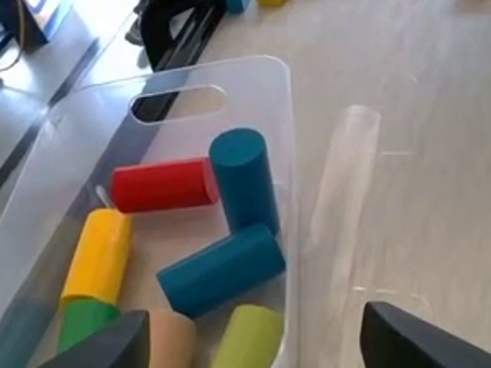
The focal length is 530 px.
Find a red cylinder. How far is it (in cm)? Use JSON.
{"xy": [161, 186], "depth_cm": 32.1}
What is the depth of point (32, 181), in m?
0.297
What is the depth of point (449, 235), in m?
0.276
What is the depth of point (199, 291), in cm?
26.2
